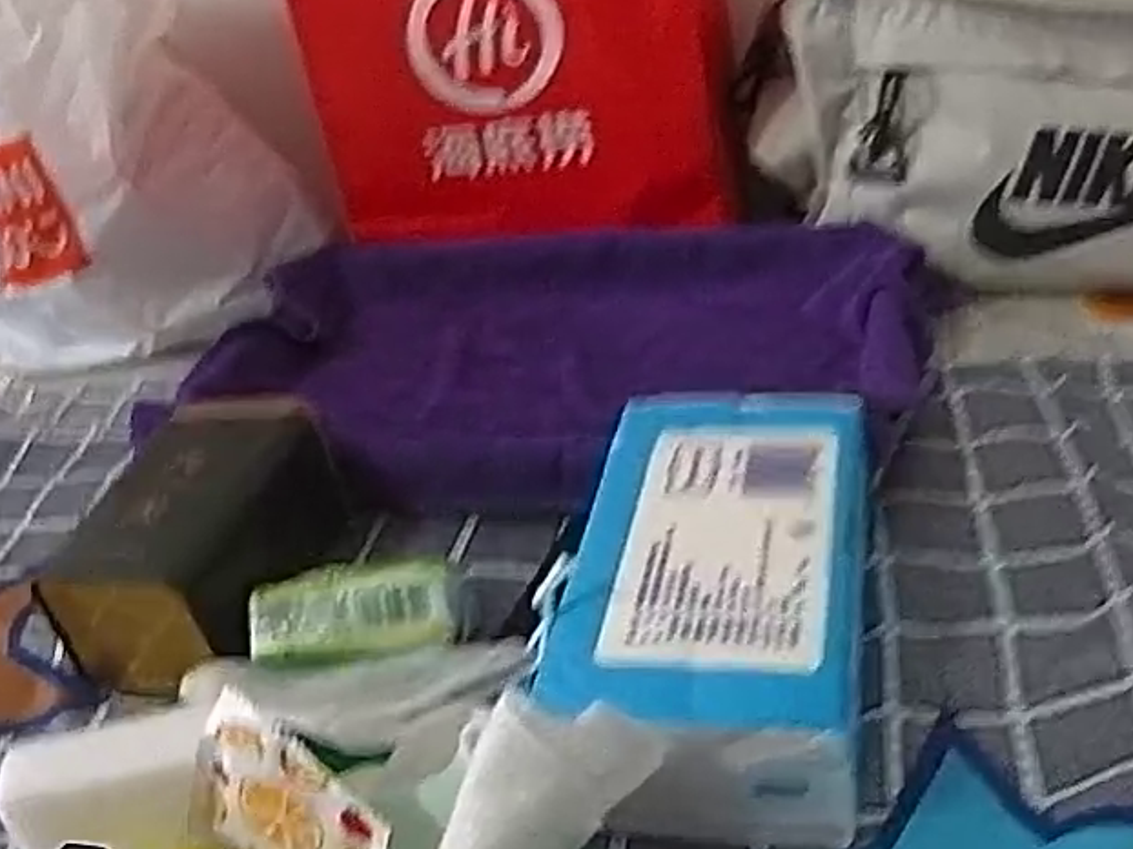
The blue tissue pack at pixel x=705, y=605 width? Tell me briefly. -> The physical width of the blue tissue pack at pixel x=705, y=605 comes out to 3.6 in.
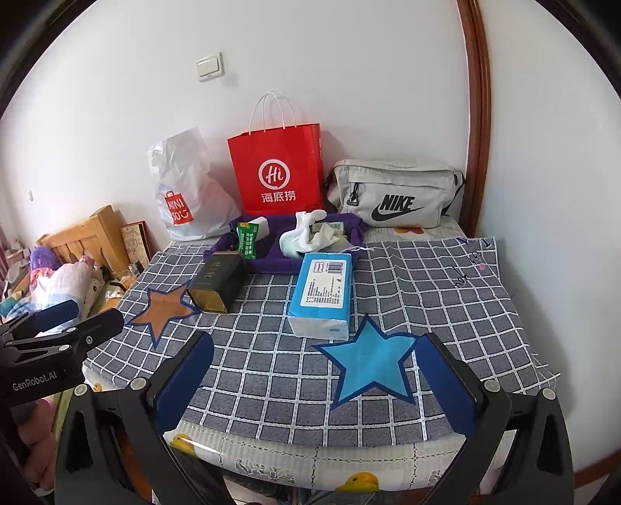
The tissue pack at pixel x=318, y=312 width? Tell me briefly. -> The physical width of the tissue pack at pixel x=318, y=312 comes out to 3.6 in.
